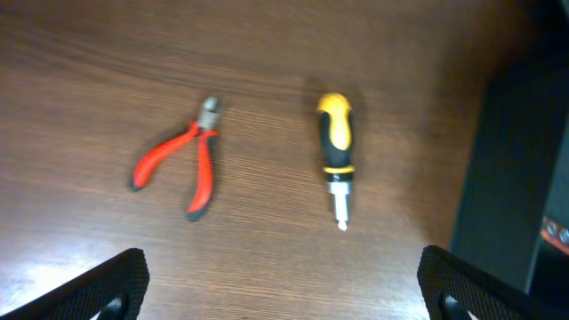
point column 513, row 181 distance to camera = 22 centimeters
closest to lens, point column 530, row 148 or point column 78, row 36 = Point column 530, row 148
nearer the camera, point column 476, row 303 or point column 255, row 208 = Point column 476, row 303
distance from camera to point column 445, row 20 = 27 centimeters
direct distance point column 445, row 20–point column 255, row 208 = 25 centimeters
point column 468, row 205 depth from viewpoint = 26 centimeters
true distance point column 530, row 148 to point column 78, row 36 = 39 centimeters
